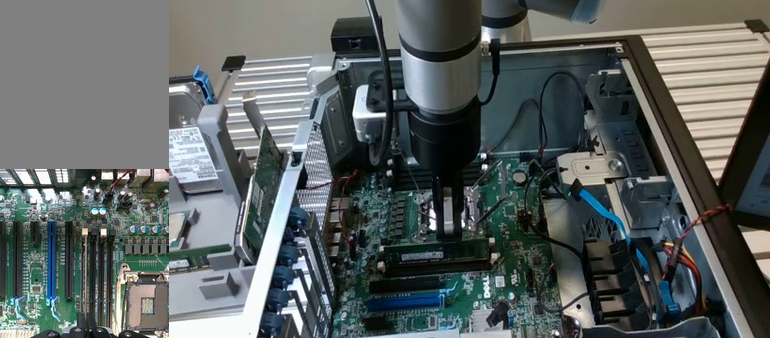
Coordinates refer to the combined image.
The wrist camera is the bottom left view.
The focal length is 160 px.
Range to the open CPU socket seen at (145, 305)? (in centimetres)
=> Roughly 19.6cm.
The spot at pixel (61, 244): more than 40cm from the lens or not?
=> No.
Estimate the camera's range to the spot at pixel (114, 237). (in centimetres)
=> Roughly 18.3cm.
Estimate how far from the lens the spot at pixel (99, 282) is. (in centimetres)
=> Roughly 19.3cm.
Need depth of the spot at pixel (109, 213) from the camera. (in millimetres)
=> Roughly 198mm.
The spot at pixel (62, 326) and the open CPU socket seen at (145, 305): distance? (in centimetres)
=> Roughly 10.4cm.
